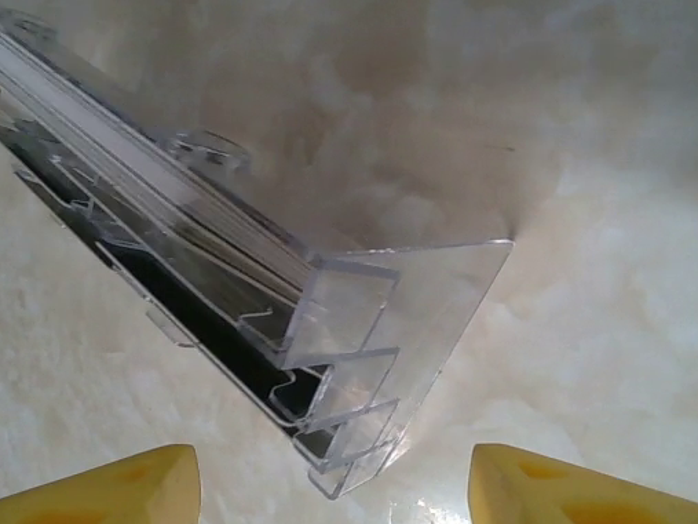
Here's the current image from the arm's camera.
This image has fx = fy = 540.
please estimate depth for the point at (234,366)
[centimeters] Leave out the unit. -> 13.1
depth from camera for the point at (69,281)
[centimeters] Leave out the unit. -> 31.5
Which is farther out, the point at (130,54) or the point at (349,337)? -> point at (130,54)
